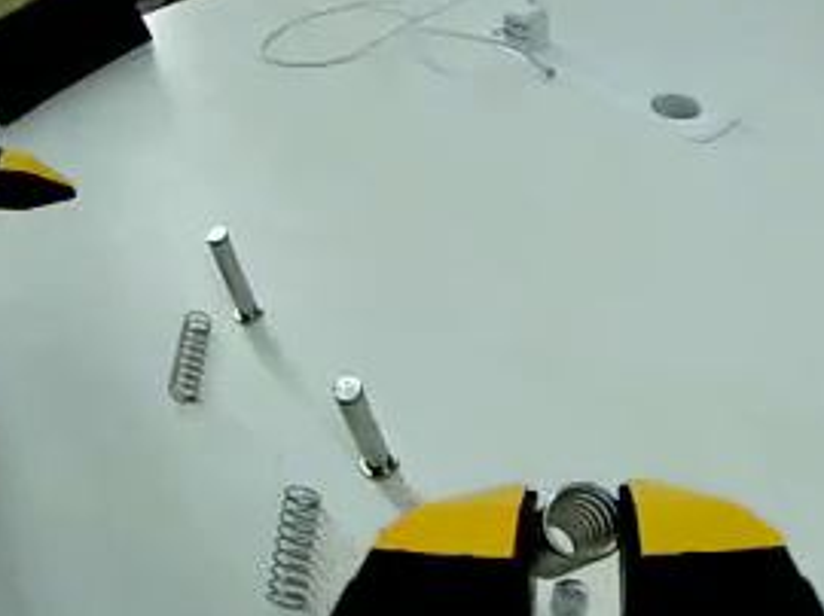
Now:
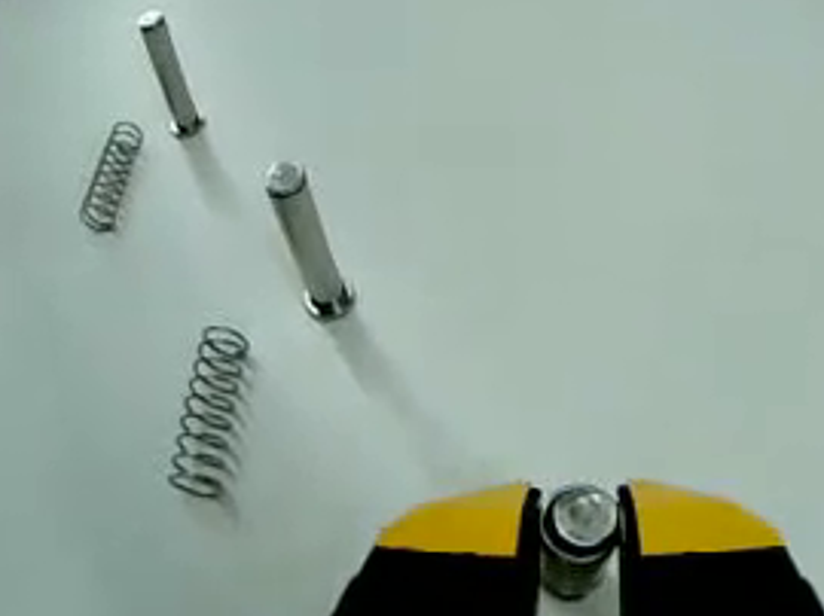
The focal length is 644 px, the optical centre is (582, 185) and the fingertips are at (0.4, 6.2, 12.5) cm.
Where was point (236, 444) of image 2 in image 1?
[315, 570]
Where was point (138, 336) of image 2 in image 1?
[227, 492]
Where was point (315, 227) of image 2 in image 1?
[370, 422]
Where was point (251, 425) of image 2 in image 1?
[326, 556]
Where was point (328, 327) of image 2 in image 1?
[379, 484]
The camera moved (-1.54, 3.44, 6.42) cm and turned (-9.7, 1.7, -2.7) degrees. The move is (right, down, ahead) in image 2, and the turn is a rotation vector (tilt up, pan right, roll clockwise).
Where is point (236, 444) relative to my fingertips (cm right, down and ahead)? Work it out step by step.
Match in image 1: (315, 570)
Lens distortion: too large to triangulate
Depth by eye: about 15.6 cm
Right of the camera: about -10.0 cm
Down from the camera: about 7.5 cm
Offset = (right, down, depth) - fingertips = (-10.0, 7.5, 15.6) - (0.4, 6.2, 12.5) = (-10.4, 1.3, 3.1) cm
Is that point where the fingertips would close? no
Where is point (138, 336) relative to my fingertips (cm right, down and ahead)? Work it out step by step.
Match in image 1: (227, 492)
Lens distortion: large, but it mostly cancels out here
With the camera's turn undone = (227, 492) rotated by (9.7, -1.7, 2.7) degrees = (213, 355)
Parallax in x = 213 - 138 = 75 px
Pixels from centre = 213 - 582 = -369 px
Depth = (focal length * move right - pixels from centre * move ahead) / parallax = (644 * (-1.54) - (-369) * 6.42) / 75 = (-991.76 - (-2368.98)) / 75 = 1377.22 / 75 = 18.4 cm
Right of the camera: about -15.7 cm
Down from the camera: about 5.4 cm
Offset = (right, down, depth) - fingertips = (-15.7, 5.4, 18.4) - (0.4, 6.2, 12.5) = (-16.1, -0.8, 5.9) cm
Is that point where the fingertips would close? no
